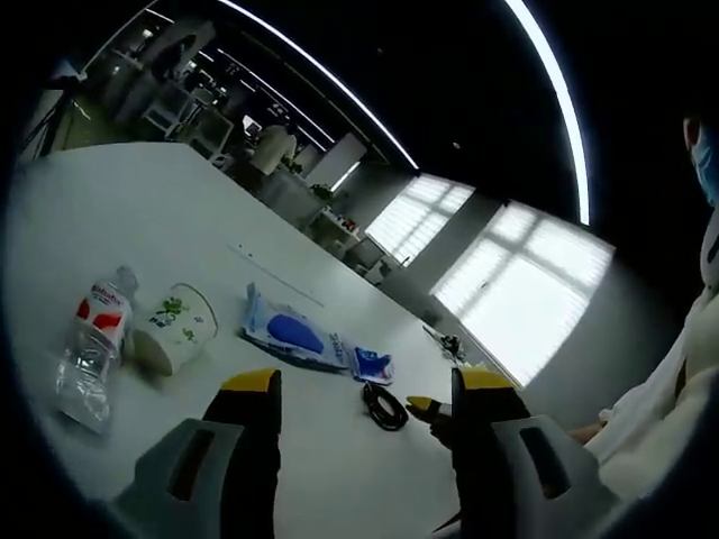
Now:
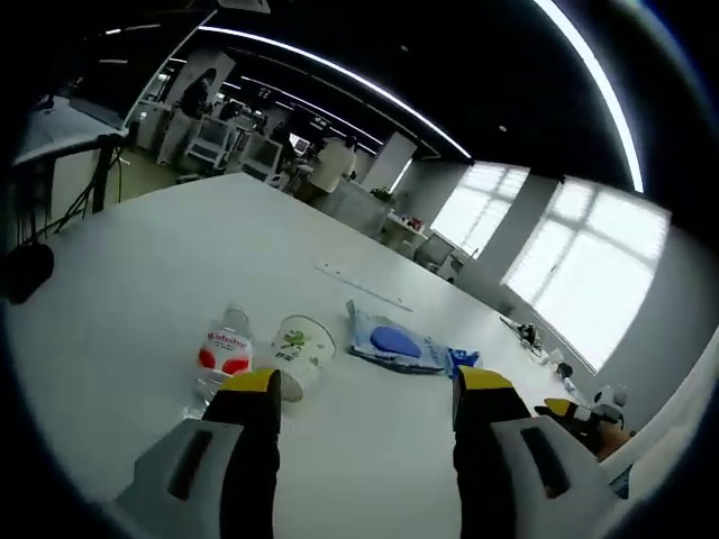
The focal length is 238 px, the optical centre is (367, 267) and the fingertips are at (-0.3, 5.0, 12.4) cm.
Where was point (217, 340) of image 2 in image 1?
[97, 293]
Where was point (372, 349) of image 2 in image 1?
[267, 337]
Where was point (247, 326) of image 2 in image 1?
[133, 290]
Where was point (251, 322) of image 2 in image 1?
[139, 288]
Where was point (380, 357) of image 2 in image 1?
[274, 346]
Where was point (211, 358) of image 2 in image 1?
[87, 310]
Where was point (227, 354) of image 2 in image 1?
[101, 308]
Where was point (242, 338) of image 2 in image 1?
[121, 296]
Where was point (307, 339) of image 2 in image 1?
[184, 309]
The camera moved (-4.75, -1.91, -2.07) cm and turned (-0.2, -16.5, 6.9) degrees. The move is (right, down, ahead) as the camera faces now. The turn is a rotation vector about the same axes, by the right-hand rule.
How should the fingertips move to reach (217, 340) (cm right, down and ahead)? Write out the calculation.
Match in image 1: (97, 293)
Lens distortion: too large to triangulate
Depth ≈ 16.9 cm
Right of the camera ≈ -13.0 cm
Down from the camera ≈ 6.4 cm
Offset = (right, down, depth) − fingertips = (-13.0, 6.4, 16.9) − (-0.3, 5.0, 12.4) = (-12.7, 1.4, 4.5) cm
Between the fingers? no
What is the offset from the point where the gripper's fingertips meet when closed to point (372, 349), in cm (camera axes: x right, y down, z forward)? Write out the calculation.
Match in image 1: (267, 337)
Lens distortion: too large to triangulate
Depth ≈ 36.7 cm
Right of the camera ≈ 0.9 cm
Down from the camera ≈ 13.3 cm
Offset = (right, down, depth) − fingertips = (0.9, 13.3, 36.7) − (-0.3, 5.0, 12.4) = (1.2, 8.3, 24.3) cm
Between the fingers? no
